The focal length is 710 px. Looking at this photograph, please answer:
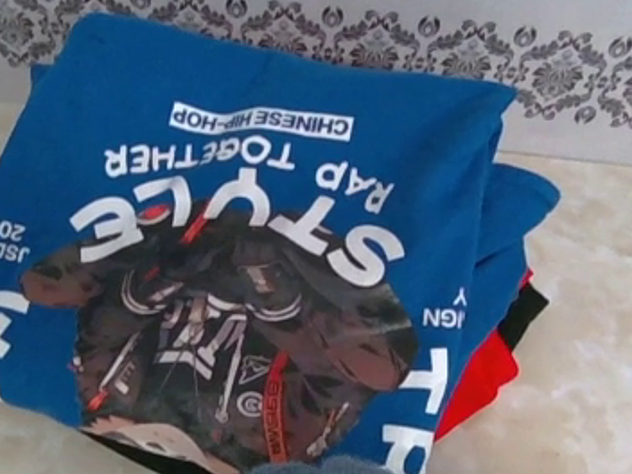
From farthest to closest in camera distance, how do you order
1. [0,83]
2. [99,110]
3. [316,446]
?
1. [0,83]
2. [99,110]
3. [316,446]

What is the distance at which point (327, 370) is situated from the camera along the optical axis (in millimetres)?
292

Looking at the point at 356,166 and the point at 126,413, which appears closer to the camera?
the point at 126,413

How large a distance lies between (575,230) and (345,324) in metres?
0.256

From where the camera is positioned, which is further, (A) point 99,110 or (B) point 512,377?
(B) point 512,377

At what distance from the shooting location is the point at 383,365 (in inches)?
11.53

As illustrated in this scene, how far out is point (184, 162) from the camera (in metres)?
0.345

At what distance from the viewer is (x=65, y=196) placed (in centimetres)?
33.2

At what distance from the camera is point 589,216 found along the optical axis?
499 millimetres

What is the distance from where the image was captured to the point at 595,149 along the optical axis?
0.522 meters

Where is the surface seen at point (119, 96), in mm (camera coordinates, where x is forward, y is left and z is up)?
(345, 96, 68)

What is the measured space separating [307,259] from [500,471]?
178mm

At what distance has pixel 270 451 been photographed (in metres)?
0.287

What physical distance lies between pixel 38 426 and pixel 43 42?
25.6 centimetres

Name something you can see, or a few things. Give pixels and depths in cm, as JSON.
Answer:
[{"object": "bright blue t-shirt", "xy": [237, 196], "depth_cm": 32.9}]

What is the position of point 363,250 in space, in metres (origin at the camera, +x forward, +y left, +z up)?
(0.303, -0.020, -0.006)

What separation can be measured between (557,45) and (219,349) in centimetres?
30.0

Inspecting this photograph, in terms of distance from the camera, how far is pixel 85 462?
368mm
